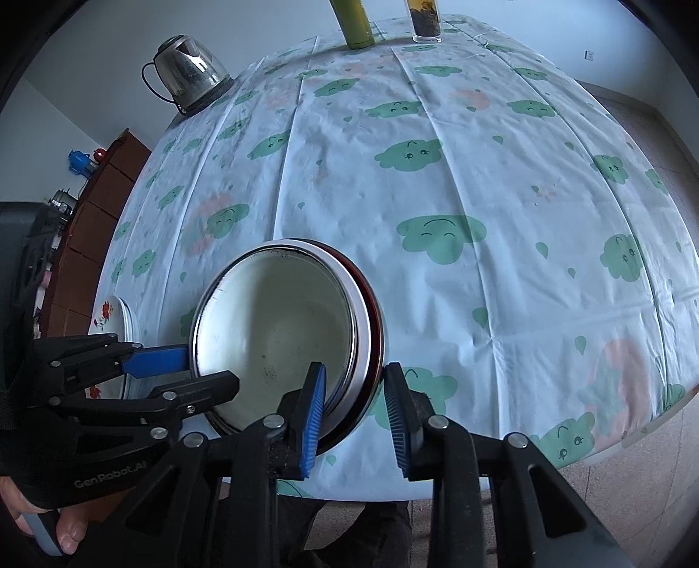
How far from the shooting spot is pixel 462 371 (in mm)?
161

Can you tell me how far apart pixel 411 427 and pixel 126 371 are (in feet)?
0.530

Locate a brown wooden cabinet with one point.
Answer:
(101, 192)

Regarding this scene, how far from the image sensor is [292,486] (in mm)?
166

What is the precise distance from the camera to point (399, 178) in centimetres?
22.2

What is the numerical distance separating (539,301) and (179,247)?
38.6cm

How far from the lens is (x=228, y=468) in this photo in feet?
0.209

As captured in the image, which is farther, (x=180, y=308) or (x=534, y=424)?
(x=180, y=308)

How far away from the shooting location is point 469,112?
0.228 metres

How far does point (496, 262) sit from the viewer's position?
17.5 cm

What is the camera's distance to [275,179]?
268mm

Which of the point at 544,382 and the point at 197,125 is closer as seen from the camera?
the point at 544,382

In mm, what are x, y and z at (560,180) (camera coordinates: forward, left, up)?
(176, -195, 113)

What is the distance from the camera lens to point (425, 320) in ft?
0.586

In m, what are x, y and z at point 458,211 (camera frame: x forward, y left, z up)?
(0.196, -0.085, 0.072)

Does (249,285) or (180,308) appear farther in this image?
(180,308)

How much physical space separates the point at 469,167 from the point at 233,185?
0.271 meters

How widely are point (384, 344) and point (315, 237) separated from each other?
0.136 metres

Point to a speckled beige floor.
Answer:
[633,480]
